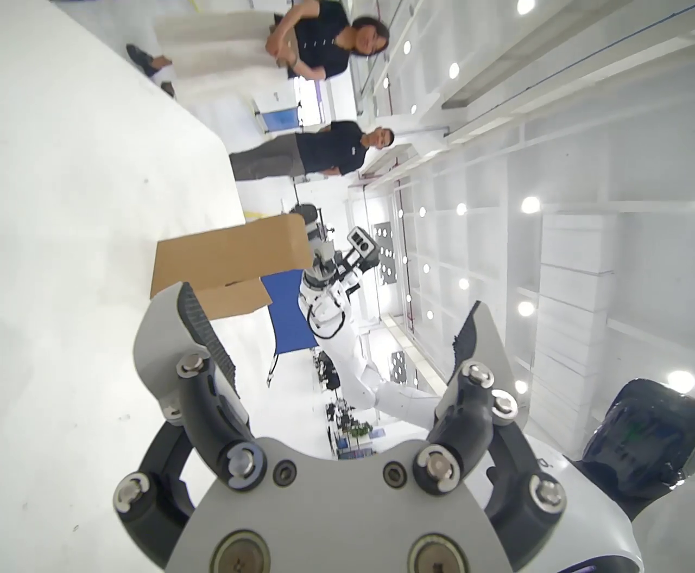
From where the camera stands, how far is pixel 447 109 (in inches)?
173.19

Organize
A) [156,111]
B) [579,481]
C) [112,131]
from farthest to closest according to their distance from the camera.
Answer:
[579,481] → [156,111] → [112,131]

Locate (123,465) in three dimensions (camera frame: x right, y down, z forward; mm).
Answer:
(-174, 140, 196)

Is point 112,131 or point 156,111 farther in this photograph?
point 156,111

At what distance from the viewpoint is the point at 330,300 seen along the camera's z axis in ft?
1.748

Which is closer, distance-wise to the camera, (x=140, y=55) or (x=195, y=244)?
(x=195, y=244)

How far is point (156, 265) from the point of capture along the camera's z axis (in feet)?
0.965

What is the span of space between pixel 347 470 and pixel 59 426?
8.33 inches

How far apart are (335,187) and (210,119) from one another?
443.3 centimetres

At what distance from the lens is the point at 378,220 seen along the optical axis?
23.117 ft

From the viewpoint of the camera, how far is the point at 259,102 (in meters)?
5.289

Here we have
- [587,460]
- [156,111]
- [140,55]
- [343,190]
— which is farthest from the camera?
[343,190]

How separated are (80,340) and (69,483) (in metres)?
0.097

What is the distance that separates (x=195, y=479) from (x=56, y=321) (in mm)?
229

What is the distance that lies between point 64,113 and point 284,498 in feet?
1.057

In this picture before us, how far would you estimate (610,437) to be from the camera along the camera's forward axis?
1.475 feet

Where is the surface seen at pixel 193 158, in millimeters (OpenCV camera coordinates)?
(-257, -239, 447)

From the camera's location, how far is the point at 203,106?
8.210 ft

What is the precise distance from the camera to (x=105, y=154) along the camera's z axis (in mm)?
238

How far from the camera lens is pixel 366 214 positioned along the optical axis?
6.955 m

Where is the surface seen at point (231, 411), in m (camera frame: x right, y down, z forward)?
(-0.030, 0.033, 0.072)

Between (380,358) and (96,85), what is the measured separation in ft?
24.140

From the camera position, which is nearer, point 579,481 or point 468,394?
point 468,394
